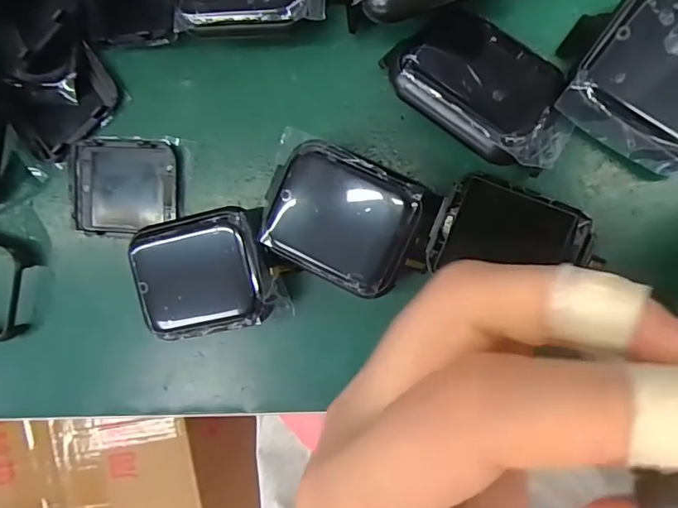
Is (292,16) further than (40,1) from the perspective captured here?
No

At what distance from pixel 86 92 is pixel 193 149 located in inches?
1.62

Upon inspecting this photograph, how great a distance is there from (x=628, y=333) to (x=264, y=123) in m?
0.122

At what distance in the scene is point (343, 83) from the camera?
0.527 feet

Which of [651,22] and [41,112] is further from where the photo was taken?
[41,112]

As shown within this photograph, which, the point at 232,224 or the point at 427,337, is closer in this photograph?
the point at 427,337

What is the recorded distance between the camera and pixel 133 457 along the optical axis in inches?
22.00

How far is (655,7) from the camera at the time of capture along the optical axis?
0.122 meters

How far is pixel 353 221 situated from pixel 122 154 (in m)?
0.085

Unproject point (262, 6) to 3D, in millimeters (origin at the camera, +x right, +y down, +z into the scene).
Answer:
(-21, -69, 146)

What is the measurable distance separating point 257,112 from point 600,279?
0.116m

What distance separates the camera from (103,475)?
565 mm

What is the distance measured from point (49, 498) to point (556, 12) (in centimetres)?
71.9

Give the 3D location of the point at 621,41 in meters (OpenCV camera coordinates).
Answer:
(0.070, -0.053, 0.124)

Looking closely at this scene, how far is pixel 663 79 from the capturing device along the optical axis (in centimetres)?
12.3

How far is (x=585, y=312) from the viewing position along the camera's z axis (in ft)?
0.291

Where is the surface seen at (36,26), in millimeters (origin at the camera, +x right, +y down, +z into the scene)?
(-98, -74, 174)

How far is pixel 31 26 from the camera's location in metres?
0.174

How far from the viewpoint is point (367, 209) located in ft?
0.468

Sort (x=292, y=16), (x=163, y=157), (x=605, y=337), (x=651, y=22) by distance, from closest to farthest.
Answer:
(x=605, y=337) → (x=651, y=22) → (x=292, y=16) → (x=163, y=157)

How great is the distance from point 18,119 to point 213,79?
0.236 ft

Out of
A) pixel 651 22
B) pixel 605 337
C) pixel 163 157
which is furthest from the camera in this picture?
pixel 163 157

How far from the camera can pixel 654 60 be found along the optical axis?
0.123 m
